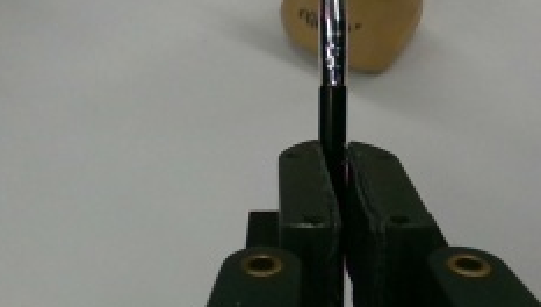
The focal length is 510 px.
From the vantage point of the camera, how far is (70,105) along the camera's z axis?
0.302m

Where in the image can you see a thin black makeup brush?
[330, 3]

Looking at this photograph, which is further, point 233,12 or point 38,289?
point 233,12

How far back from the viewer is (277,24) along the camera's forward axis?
1.081 ft

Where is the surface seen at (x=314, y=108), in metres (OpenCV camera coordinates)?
(0.025, -0.026, 0.288)

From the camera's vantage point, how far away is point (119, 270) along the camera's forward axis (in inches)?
9.48

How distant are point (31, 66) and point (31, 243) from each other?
0.416ft

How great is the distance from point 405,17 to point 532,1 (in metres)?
0.118

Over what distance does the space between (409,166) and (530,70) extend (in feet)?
0.337

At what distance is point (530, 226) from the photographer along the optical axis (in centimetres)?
23.7

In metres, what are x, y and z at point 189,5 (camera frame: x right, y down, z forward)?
(-0.055, -0.101, 0.347)

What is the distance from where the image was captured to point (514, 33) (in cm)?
31.0

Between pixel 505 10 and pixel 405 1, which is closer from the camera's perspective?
pixel 405 1

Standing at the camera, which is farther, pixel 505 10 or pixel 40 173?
pixel 505 10

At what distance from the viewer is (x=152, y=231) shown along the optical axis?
25.1 cm

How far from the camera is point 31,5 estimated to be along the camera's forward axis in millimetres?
358

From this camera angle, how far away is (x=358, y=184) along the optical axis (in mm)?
91

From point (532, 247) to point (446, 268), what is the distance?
19.0 cm
